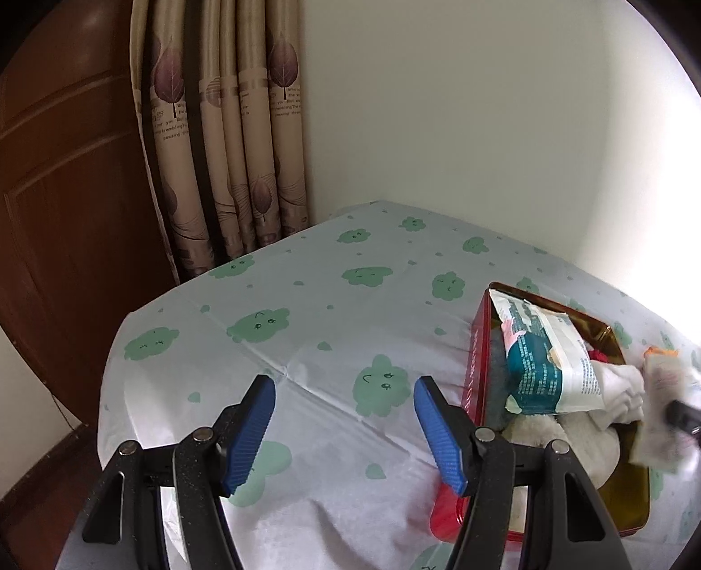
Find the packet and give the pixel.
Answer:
[662, 399]

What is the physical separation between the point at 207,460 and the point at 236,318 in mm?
219

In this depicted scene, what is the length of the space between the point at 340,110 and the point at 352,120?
4.4cm

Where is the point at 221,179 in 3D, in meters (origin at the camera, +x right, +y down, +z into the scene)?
(-0.300, -0.253, 0.564)

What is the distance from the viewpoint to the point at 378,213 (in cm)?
54.1

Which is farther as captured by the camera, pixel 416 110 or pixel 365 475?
pixel 416 110

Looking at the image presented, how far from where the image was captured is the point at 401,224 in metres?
0.50

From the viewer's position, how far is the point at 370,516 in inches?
4.76

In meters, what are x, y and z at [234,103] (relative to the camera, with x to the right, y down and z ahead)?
(-0.268, -0.437, 0.507)

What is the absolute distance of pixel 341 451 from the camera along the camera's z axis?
0.515 ft

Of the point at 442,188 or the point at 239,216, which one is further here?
the point at 239,216

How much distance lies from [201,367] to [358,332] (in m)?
0.15

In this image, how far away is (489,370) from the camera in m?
0.17

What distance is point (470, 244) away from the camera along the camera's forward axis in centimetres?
44.8

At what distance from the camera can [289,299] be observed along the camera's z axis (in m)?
0.30

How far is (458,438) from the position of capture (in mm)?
71

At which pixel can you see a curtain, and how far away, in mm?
(223, 153), 540 mm

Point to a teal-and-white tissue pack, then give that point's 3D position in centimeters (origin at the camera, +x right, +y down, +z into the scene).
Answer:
[546,359], at (13.3, 4.7, 14.6)

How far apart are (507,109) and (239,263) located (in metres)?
0.52

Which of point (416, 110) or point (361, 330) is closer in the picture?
point (361, 330)
